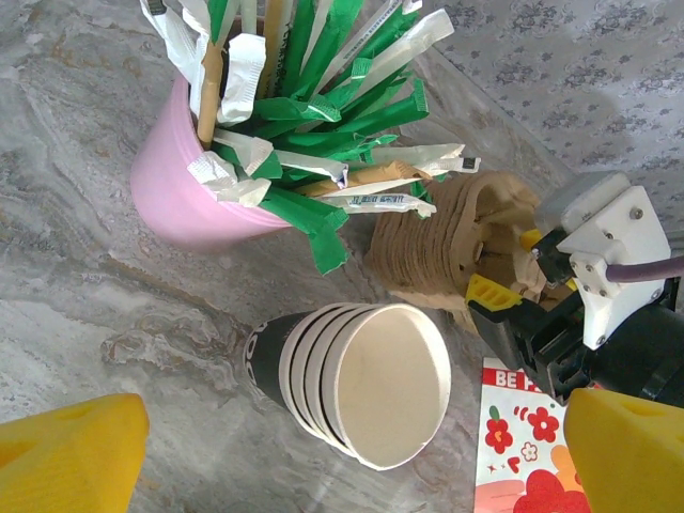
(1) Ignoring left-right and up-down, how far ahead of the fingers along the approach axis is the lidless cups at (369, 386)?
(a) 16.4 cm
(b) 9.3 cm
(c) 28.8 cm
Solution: a
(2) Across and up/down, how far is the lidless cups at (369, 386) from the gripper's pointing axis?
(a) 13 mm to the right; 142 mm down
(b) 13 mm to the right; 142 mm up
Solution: a
